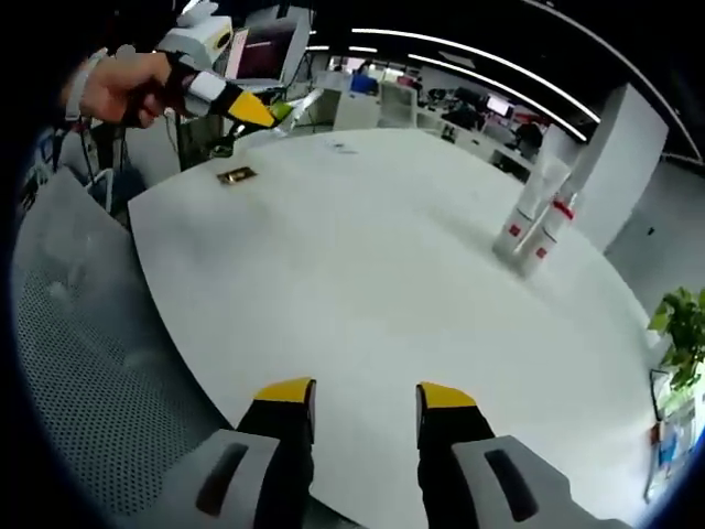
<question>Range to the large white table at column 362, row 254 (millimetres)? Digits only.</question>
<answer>256</answer>
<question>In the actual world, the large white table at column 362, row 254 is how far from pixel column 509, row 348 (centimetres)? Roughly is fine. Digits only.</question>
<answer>20</answer>
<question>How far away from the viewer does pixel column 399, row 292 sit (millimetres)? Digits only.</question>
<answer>230</answer>
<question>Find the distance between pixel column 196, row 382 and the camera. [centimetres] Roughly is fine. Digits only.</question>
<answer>13</answer>
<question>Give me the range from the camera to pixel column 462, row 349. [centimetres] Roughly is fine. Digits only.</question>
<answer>20</answer>
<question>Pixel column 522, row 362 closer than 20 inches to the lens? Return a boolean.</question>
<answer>True</answer>
